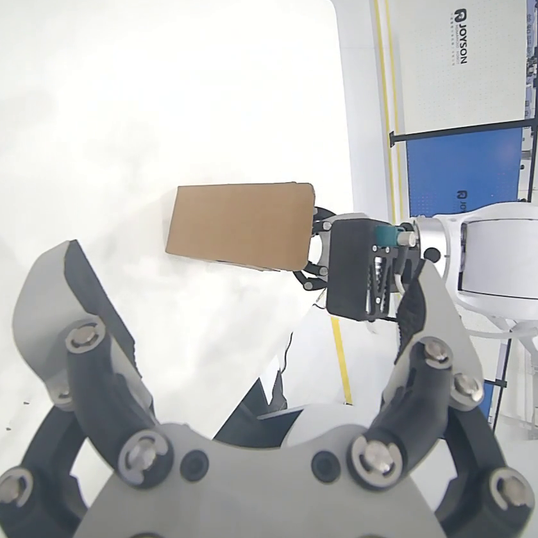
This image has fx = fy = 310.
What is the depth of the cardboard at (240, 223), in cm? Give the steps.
Real size ≈ 7.9 cm
Edge pixels: (238, 264), (242, 184)
Size in the image = √((242 − 238)² + (264 − 184)²) = 80 px
Depth = focal length × real size / size in the image = 310 × 7.9 / 80 = 30.6 cm
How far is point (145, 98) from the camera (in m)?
0.315
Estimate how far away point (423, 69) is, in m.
2.596
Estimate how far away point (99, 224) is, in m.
0.290
